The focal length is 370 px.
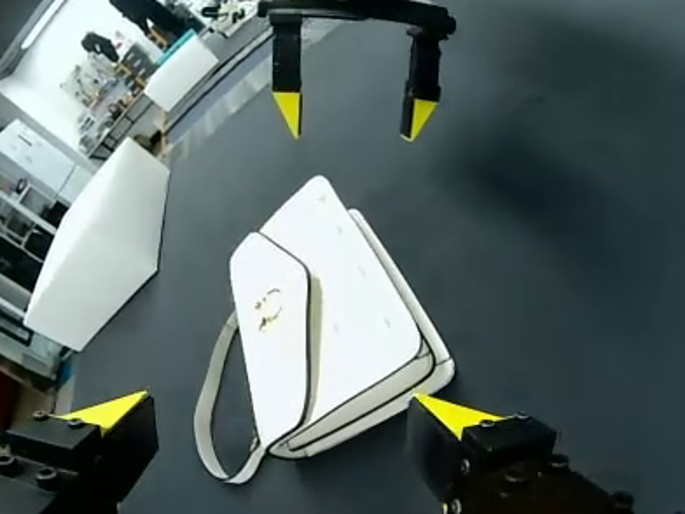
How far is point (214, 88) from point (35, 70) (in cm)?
523.7

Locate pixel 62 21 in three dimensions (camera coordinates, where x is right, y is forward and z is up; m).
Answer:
(-3.820, 3.375, 3.558)

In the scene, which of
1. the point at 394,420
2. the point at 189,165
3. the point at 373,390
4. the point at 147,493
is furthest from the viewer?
the point at 189,165

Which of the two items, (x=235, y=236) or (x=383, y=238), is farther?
(x=235, y=236)

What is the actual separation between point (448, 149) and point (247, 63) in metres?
0.989

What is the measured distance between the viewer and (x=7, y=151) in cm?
312.6

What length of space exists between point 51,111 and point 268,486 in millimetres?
6192

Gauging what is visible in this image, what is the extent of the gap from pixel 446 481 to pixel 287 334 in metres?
0.184

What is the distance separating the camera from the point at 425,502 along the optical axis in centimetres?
19.2

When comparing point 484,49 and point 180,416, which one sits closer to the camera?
point 180,416

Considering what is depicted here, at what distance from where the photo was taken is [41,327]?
1.788 feet

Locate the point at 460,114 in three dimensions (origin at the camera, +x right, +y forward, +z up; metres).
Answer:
(0.131, 0.365, 0.152)

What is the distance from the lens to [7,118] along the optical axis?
3437 millimetres

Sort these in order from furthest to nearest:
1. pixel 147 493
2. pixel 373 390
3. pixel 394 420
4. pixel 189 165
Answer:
pixel 189 165
pixel 147 493
pixel 394 420
pixel 373 390

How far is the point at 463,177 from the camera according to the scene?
319mm

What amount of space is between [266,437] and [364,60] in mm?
568

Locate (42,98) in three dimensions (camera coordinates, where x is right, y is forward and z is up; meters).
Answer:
(-4.413, 3.882, 2.552)

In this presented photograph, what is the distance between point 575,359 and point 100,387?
634mm

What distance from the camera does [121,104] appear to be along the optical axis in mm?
4252

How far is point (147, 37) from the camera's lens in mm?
3830

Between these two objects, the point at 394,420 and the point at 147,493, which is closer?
the point at 394,420

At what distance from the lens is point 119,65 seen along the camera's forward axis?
4.058 metres

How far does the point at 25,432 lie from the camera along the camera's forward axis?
54 millimetres
